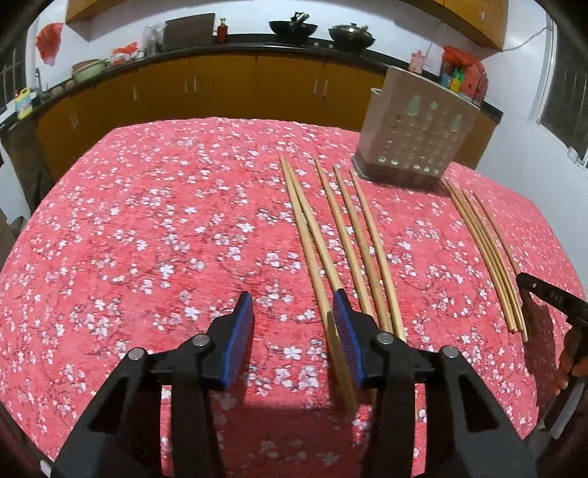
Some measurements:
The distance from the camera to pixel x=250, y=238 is 18 centimetres.
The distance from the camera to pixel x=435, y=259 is 19 centimetres.
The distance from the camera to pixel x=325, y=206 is 22 centimetres.
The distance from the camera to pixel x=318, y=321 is 14 centimetres.
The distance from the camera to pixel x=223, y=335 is 8 centimetres.
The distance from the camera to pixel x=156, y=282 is 14 centimetres.
